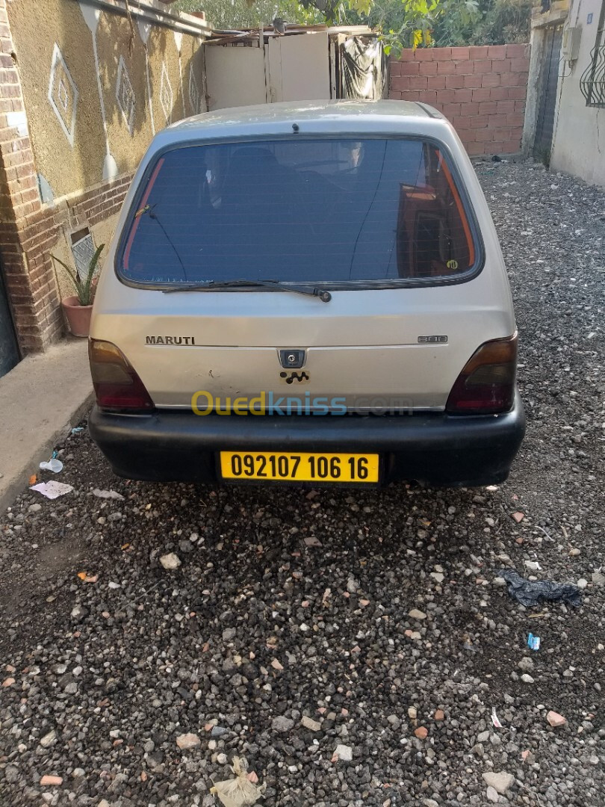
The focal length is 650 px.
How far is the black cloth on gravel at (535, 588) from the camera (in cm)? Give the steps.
Endpoints: (498, 575), (581, 593)
Real span ~ 34.2 cm
Span in pixels = sqrt((581 - 498)**2 + (593 - 575)**2) = 85 px
Distance from the camera = focal length * real span / span in pixels = 650 * 34.2 / 85 = 261.5 cm
